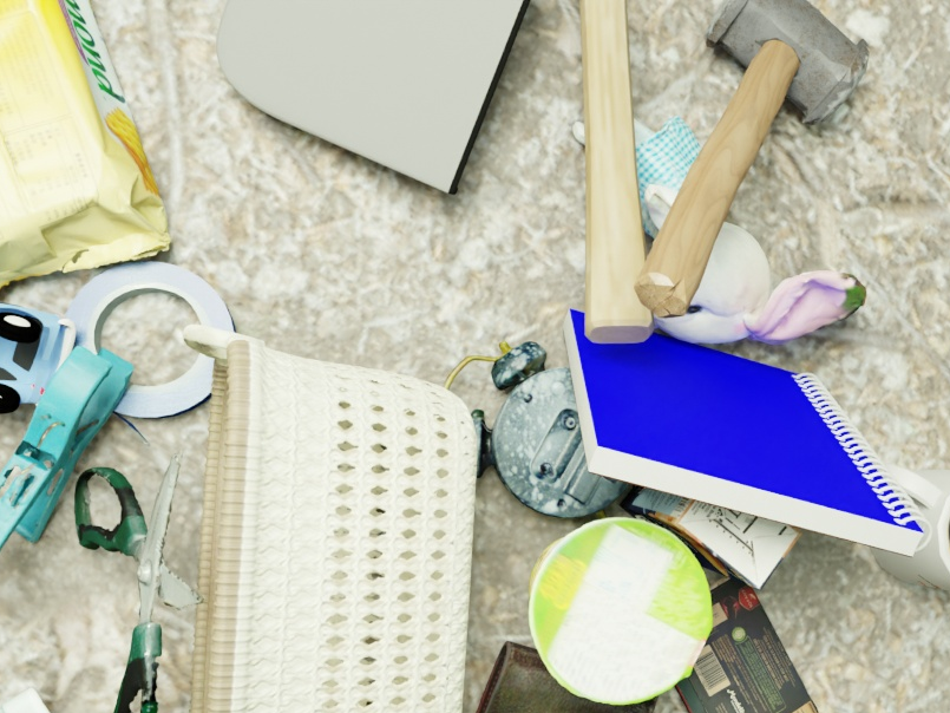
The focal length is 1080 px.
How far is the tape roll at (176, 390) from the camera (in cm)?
62.8
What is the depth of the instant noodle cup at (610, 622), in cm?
62.0
